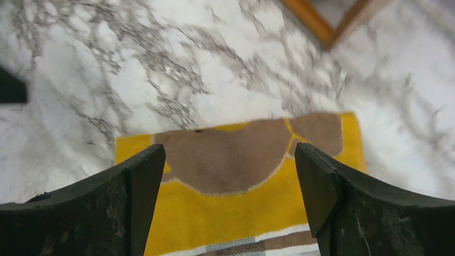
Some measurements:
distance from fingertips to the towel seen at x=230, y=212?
roughly 4.6 inches
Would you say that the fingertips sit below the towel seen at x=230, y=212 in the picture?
no
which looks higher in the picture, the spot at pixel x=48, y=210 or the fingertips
the fingertips
